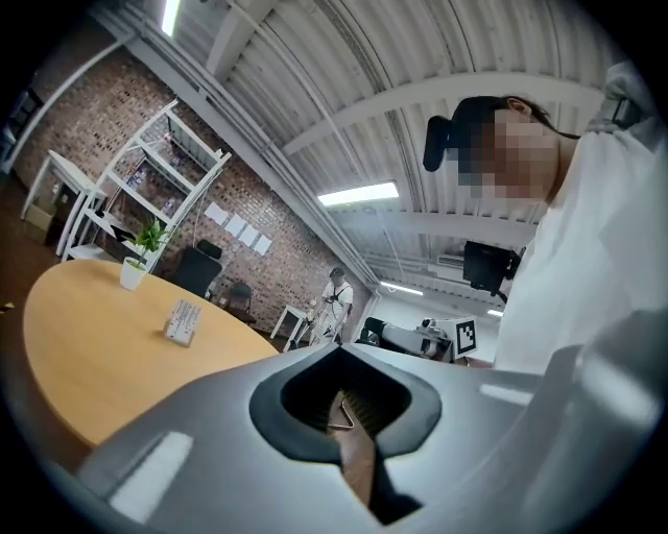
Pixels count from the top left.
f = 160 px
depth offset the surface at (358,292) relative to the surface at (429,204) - 2.70m
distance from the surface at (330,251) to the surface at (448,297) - 3.53m
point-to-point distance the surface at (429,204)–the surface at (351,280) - 2.89m
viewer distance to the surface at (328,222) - 3.10m
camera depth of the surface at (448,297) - 3.84m
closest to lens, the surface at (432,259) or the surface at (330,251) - the surface at (432,259)
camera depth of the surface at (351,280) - 4.47m
